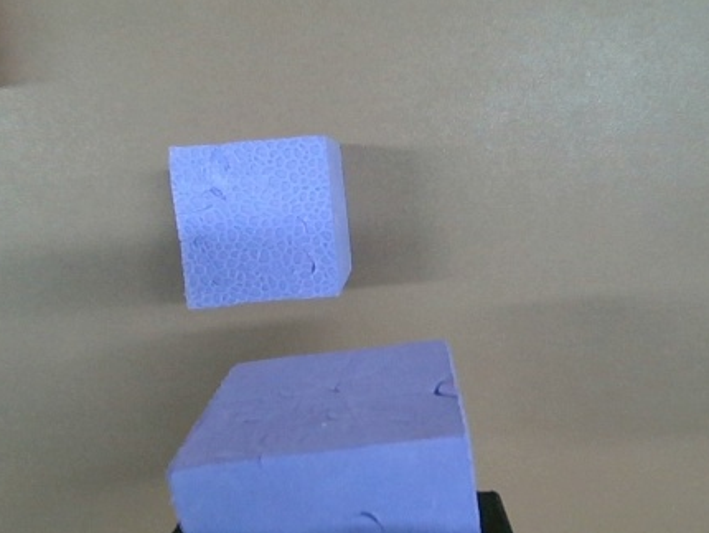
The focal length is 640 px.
Prompt: Work out how far the spot at (70, 94) is from the camera's viewpoint. Use a full sentence.
Response: From the lens, the spot at (70, 94) is about 0.300 meters away.

Prompt: So how far away from us is the spot at (447, 487) in this picture? Use a full sentence.
Response: The spot at (447, 487) appears at a camera distance of 0.117 meters.

Prompt: In terms of distance from the camera, does the spot at (152, 91) exceed the pitted purple cube at (325, 497)? (yes/no)
Response: yes

